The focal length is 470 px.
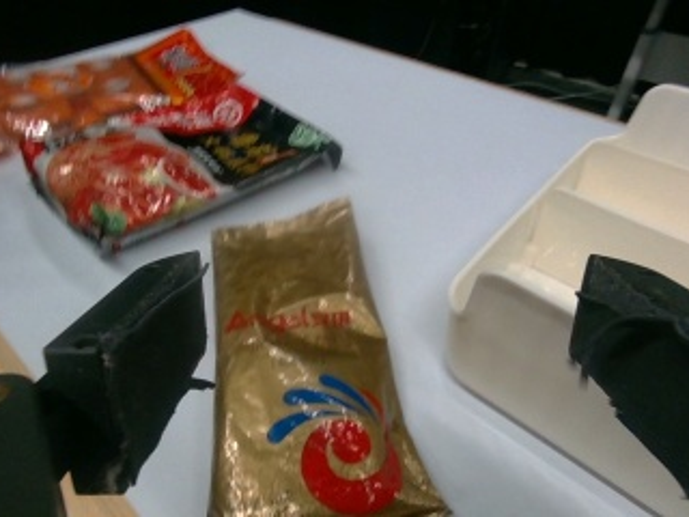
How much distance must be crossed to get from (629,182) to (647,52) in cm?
151.5

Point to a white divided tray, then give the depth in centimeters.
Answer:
[681,203], 28.8 centimeters

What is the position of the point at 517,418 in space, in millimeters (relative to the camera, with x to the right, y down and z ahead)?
(80, 74, 215)

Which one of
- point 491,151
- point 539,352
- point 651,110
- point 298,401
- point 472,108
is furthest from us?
point 472,108

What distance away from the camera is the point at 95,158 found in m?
0.318

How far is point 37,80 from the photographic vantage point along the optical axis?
0.456 m

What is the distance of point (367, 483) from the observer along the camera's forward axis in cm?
18.0

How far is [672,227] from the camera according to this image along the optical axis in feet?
0.970

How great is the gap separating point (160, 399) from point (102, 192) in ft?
0.857

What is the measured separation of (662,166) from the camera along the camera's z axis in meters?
0.289

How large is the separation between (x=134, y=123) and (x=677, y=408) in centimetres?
39.3

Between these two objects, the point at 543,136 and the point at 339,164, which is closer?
the point at 339,164

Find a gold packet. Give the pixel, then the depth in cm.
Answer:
(311, 365), 21.7 cm

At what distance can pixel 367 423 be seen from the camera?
0.650 ft

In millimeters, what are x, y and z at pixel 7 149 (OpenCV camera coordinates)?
(-286, -92, 392)

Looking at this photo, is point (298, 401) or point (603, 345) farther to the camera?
point (298, 401)

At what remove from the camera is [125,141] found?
1.113 feet

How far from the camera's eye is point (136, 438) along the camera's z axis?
67 millimetres

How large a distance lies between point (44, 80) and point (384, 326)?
429 mm
